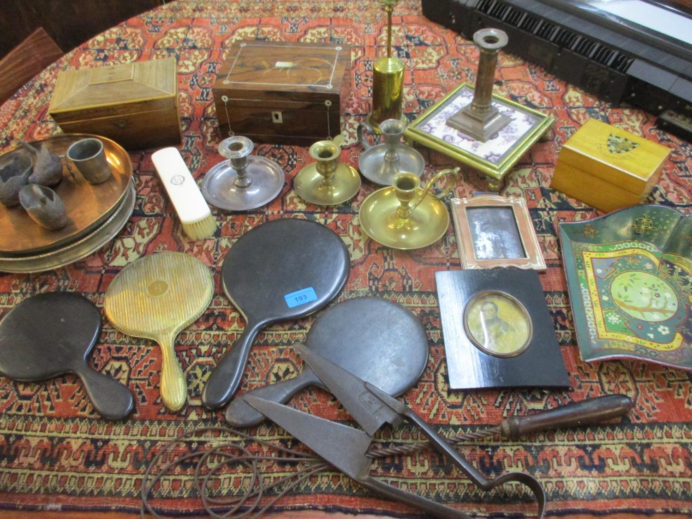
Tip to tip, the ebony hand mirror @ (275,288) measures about 28.6 cm.
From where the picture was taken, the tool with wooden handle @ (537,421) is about 76.5 cm away.
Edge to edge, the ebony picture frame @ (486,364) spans 15.6 cm.
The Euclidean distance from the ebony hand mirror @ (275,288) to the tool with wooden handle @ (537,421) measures 36.6 cm.
